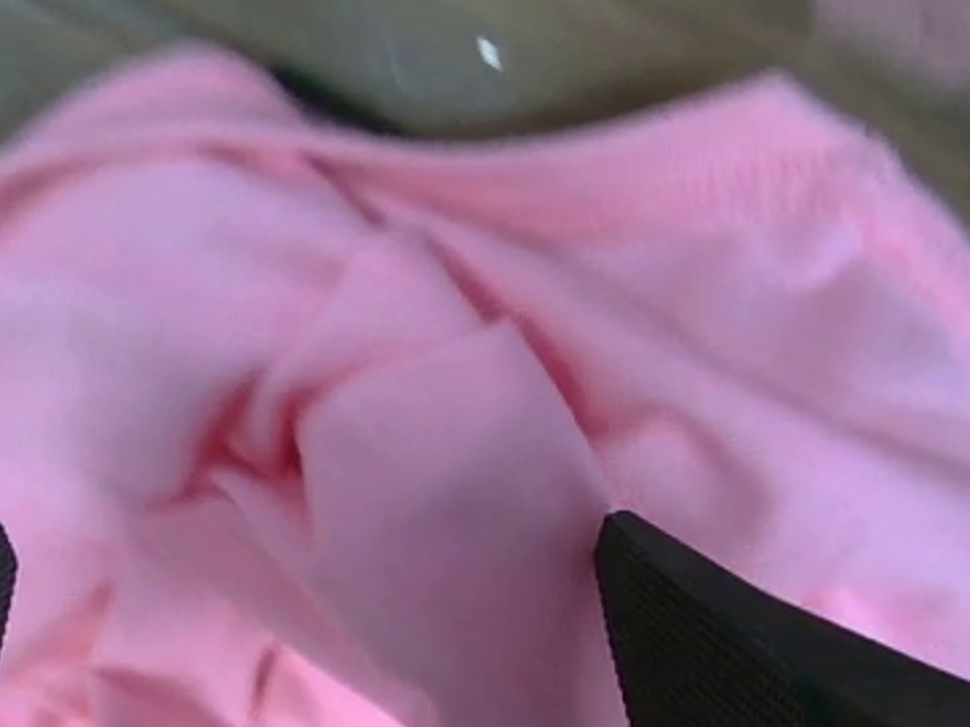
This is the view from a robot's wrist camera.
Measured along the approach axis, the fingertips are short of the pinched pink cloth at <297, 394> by 2.7 cm.
